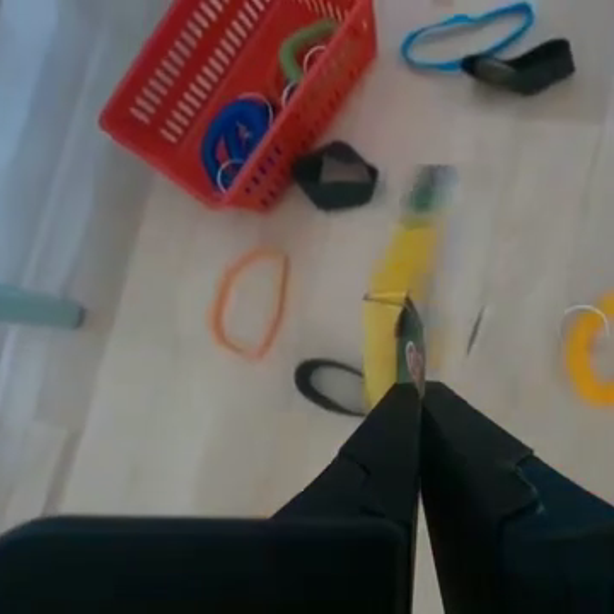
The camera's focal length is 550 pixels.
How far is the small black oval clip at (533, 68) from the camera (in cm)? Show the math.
Actual size ≈ 5.0 cm
Opposite edges: (479, 79), (572, 61)
Apparent size = √((572 - 479)² + (79 - 61)²) = 95 px
Depth = focal length × actual size / apparent size = 550 × 5.0 / 95 = 28.9 cm
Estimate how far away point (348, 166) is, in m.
0.32
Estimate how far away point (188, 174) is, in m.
0.36
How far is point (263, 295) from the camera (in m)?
0.34
